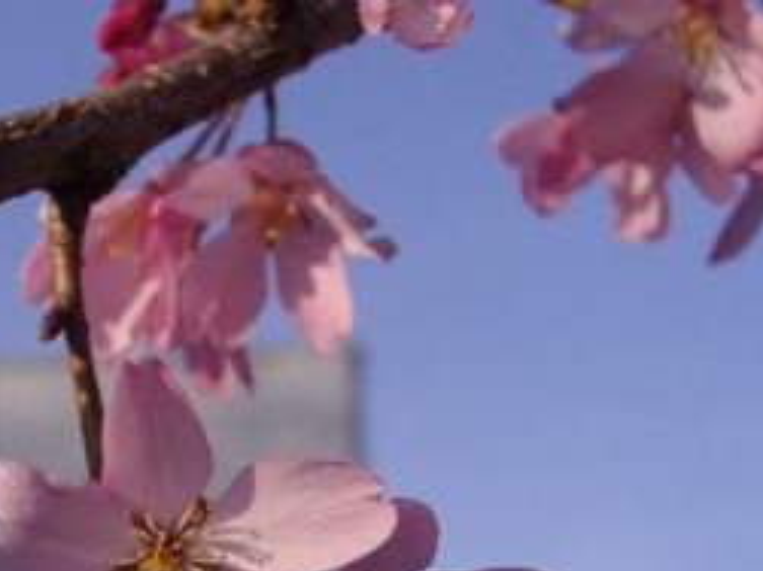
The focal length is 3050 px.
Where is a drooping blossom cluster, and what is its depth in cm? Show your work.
Pixel: (217, 265)
Endpoints: (28, 299), (372, 223)
Size in pixels = √((372 − 28)² + (299 − 223)²) = 352 px
Physical size ≈ 3.5 cm
Distance from the camera = focal length × physical size ÷ size in pixels = 3050 × 3.5 ÷ 352 = 30.3 cm
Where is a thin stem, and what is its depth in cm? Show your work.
Pixel: (74, 320)
Endpoints: (59, 195), (95, 478)
Size in pixels = √((95 − 59)² + (478 − 195)²) = 285 px
Physical size ≈ 2.1 cm
Distance from the camera = focal length × physical size ÷ size in pixels = 3050 × 2.1 ÷ 285 = 22.5 cm
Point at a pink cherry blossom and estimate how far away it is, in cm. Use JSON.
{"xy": [171, 569], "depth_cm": 23.5}
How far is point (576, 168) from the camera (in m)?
0.333
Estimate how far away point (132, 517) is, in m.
0.231
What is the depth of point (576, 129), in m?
0.322
